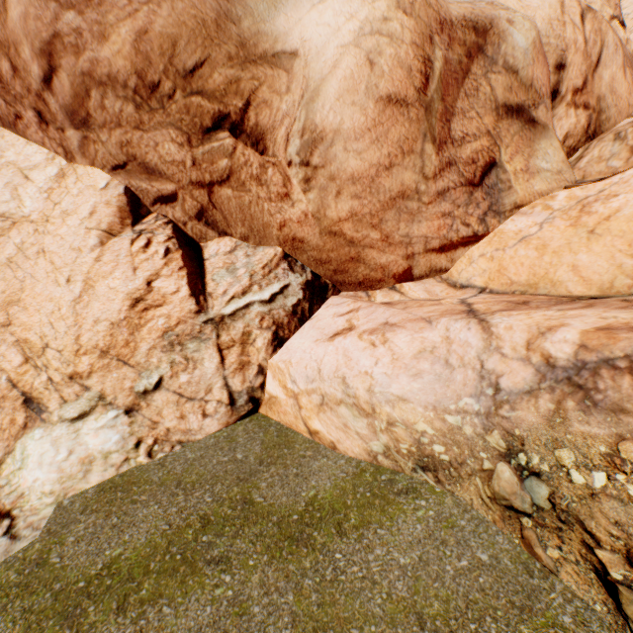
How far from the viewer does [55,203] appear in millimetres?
8062

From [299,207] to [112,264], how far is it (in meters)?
4.55

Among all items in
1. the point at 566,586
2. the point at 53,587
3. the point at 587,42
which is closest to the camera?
the point at 566,586

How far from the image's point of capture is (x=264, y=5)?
711 cm

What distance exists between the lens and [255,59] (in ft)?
23.7

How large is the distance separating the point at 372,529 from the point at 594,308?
4717 mm

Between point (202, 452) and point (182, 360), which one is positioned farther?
point (182, 360)

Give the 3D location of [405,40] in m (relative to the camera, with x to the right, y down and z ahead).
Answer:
(1.81, -5.64, 6.46)

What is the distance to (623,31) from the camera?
448 inches

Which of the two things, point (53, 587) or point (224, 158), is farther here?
point (224, 158)

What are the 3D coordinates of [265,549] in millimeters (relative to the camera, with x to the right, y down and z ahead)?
(-749, 3424, 4652)

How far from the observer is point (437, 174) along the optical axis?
7.34m

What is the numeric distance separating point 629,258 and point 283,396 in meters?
6.96

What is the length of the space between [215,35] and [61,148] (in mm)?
4874

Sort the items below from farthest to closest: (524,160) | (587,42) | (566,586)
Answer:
(587,42) → (524,160) → (566,586)

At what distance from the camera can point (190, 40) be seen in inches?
269

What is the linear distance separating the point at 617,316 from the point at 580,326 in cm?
61

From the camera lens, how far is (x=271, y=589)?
4.18 m

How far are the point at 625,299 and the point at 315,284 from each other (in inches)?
246

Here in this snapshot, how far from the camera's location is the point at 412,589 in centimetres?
399

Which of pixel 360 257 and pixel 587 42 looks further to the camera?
pixel 587 42

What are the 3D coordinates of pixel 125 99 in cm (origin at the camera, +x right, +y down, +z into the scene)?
(-440, -499, 727)

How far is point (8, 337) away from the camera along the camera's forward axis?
273 inches
